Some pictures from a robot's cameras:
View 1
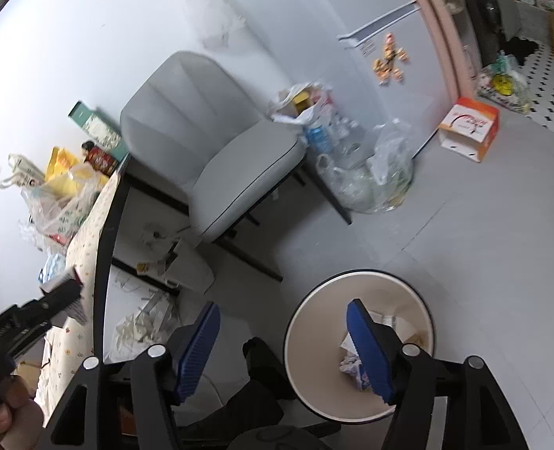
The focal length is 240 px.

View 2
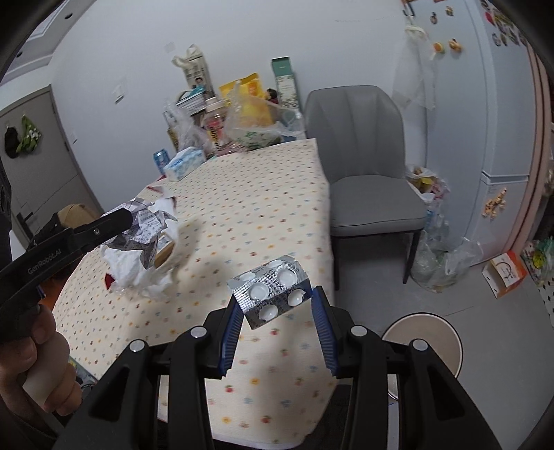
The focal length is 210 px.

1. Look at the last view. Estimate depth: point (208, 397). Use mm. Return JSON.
{"estimate_mm": 151}
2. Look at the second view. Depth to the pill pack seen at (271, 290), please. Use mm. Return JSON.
{"estimate_mm": 114}
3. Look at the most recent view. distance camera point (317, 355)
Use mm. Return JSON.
{"estimate_mm": 172}
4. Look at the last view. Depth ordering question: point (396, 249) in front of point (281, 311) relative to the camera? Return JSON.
{"estimate": false}
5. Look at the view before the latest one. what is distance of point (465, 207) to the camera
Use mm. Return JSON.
{"estimate_mm": 654}
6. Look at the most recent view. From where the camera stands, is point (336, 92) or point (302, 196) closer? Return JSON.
{"estimate": "point (302, 196)"}
